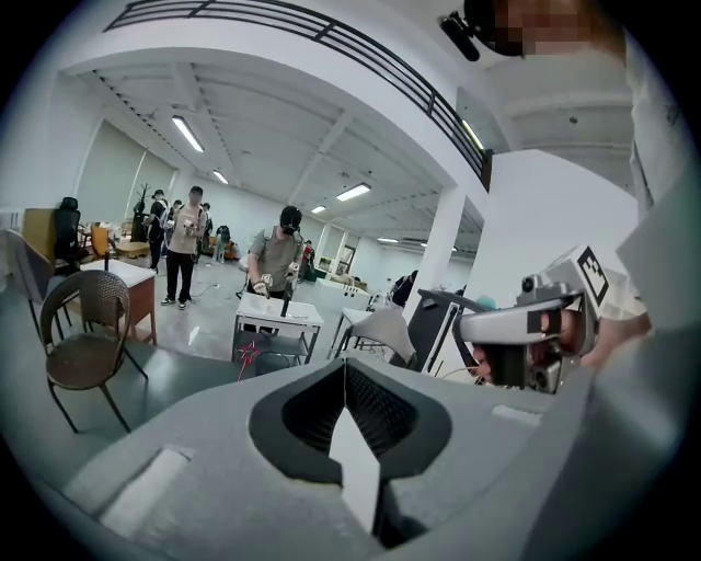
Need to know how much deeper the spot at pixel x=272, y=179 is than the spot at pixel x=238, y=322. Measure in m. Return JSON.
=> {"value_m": 2.84}
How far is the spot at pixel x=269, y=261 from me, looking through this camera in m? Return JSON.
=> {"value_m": 1.59}
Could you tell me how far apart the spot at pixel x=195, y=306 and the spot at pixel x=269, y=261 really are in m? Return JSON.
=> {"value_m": 1.73}
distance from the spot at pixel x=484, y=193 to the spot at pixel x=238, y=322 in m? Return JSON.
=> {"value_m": 3.55}
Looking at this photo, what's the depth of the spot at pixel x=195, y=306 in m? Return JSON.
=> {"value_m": 2.01}
